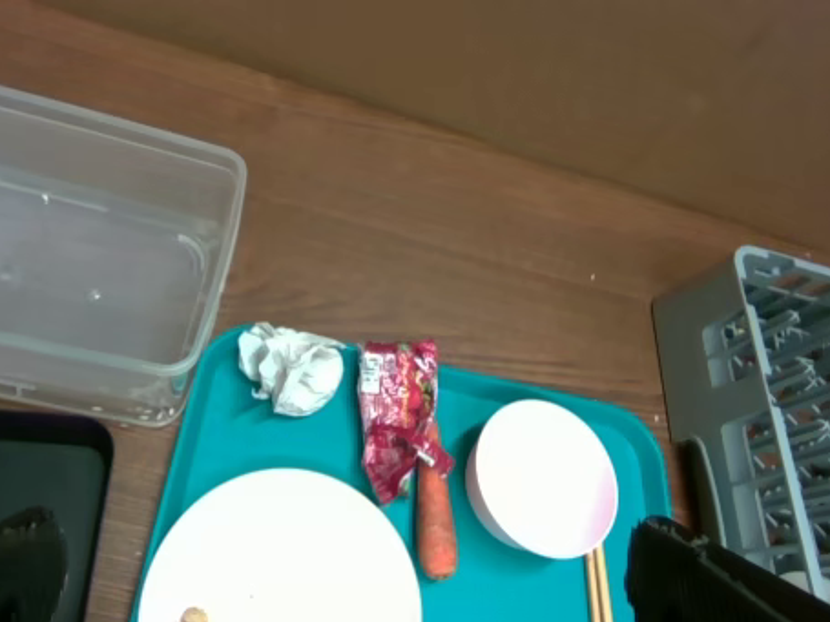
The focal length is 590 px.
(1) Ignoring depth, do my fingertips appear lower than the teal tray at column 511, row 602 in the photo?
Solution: no
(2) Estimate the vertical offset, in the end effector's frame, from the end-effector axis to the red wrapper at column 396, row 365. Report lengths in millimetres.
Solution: down 163
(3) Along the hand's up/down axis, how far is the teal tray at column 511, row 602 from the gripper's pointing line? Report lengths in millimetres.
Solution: down 310
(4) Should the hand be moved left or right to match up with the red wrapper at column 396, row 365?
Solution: right
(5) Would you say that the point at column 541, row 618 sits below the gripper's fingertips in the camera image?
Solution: yes
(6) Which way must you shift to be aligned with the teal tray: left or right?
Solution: right
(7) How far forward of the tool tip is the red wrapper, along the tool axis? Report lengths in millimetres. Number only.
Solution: 345
